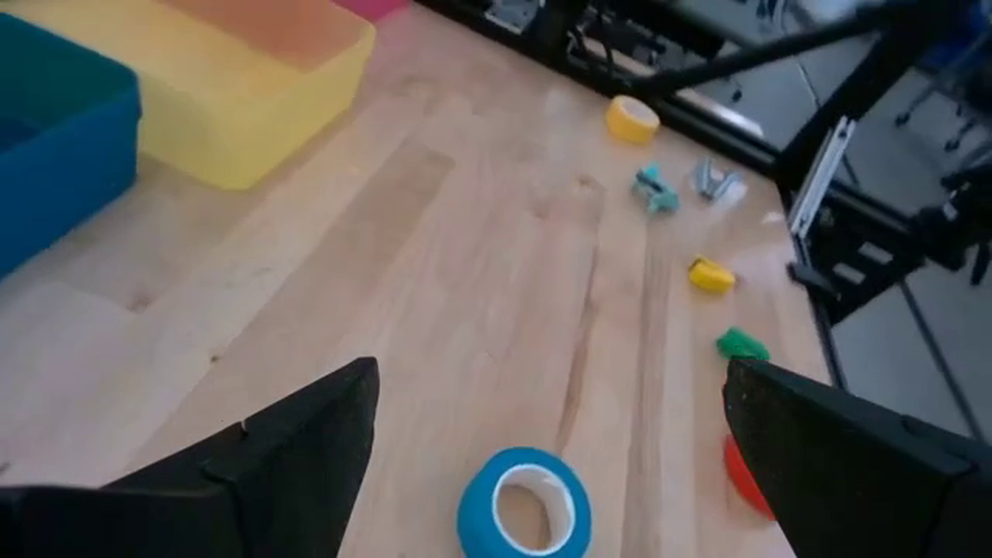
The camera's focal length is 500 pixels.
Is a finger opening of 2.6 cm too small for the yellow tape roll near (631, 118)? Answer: yes
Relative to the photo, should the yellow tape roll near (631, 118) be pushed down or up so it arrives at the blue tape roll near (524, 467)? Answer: down
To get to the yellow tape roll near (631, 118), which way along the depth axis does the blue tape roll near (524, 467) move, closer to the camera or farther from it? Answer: farther
